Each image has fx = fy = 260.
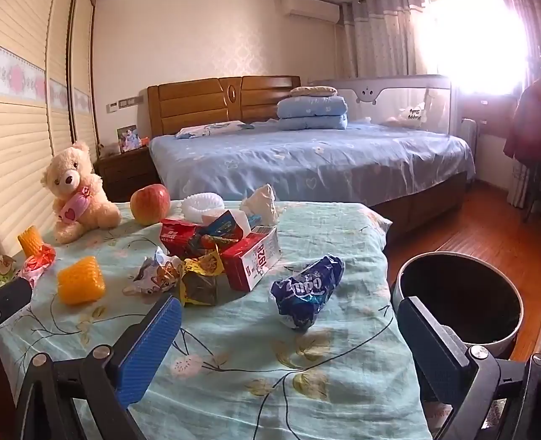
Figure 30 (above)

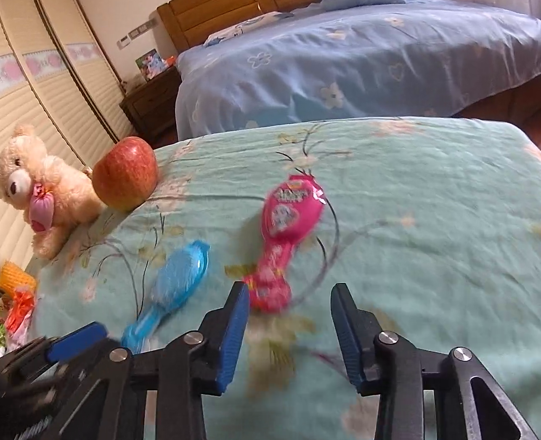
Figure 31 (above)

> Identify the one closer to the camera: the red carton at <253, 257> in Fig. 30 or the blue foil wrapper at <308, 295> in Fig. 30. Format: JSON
{"estimate": "blue foil wrapper"}
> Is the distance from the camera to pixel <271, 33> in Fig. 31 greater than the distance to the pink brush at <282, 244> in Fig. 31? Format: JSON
{"estimate": true}
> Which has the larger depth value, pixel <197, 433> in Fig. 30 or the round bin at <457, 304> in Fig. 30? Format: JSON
{"estimate": "round bin at <457, 304> in Fig. 30"}
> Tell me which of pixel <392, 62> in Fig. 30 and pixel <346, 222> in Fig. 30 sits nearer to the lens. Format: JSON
{"estimate": "pixel <346, 222> in Fig. 30"}
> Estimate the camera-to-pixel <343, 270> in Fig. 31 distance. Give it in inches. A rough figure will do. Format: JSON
{"estimate_in": 6}
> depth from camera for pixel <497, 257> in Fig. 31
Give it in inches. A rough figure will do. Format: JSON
{"estimate_in": 4}
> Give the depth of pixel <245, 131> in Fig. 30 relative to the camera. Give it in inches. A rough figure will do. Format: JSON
{"estimate_in": 80}
